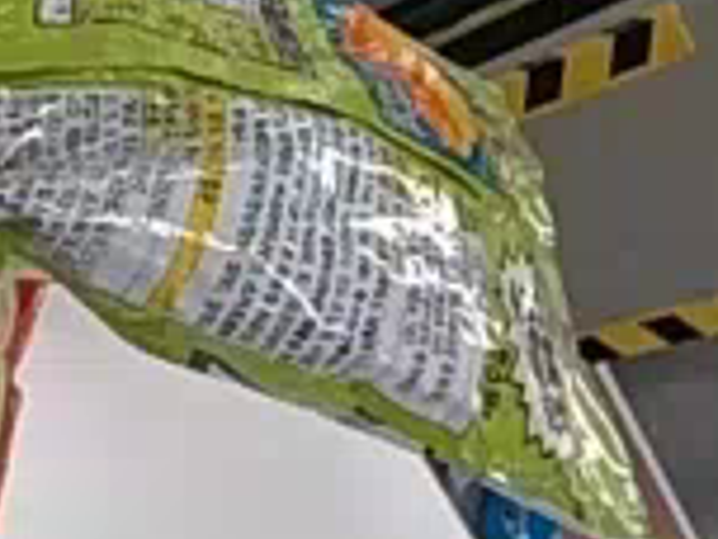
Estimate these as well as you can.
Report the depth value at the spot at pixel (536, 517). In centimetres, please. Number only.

247.9

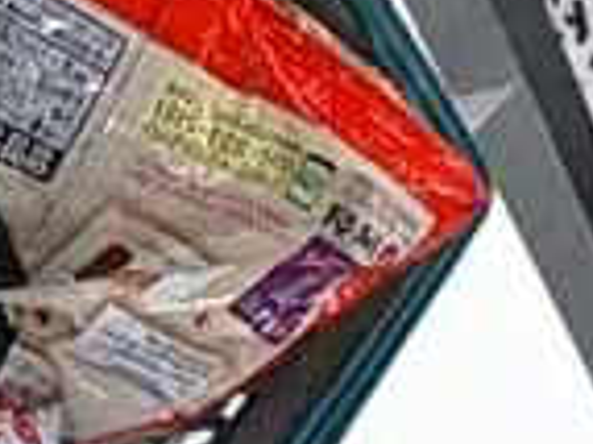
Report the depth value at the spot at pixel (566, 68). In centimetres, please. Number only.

171.4

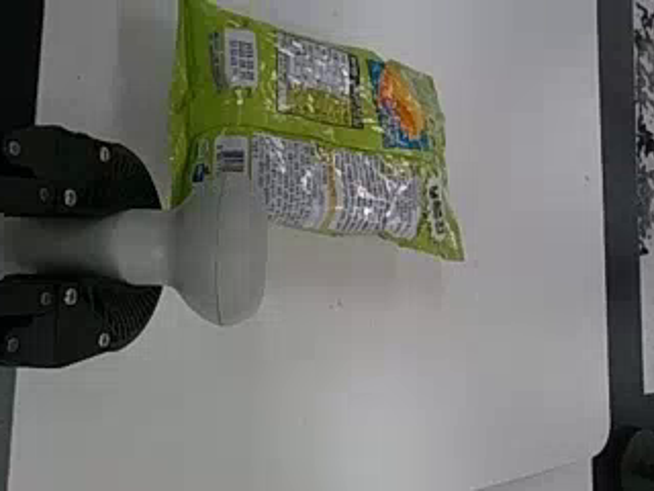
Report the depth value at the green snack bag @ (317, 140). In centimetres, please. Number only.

28.4

